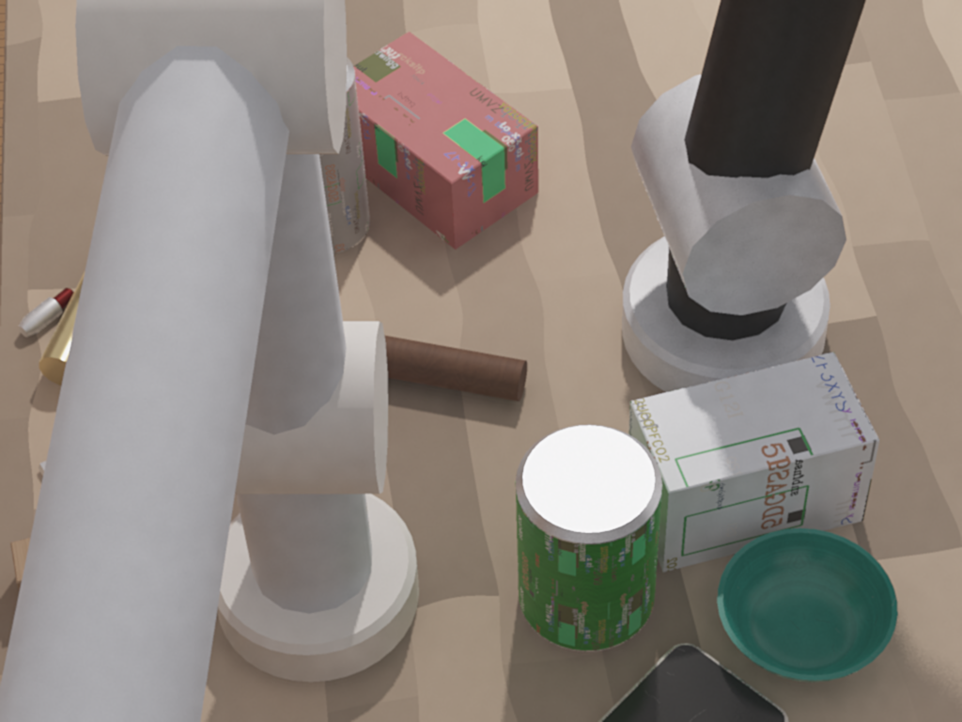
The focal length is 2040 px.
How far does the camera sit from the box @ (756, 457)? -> 42.4 inches
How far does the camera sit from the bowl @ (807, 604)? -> 43.4 inches
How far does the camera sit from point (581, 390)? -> 47.5 inches
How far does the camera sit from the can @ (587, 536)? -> 39.7 inches
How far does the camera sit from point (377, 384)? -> 38.0 inches
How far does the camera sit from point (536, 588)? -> 41.8 inches
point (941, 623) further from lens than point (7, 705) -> Yep
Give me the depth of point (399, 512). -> 45.4 inches
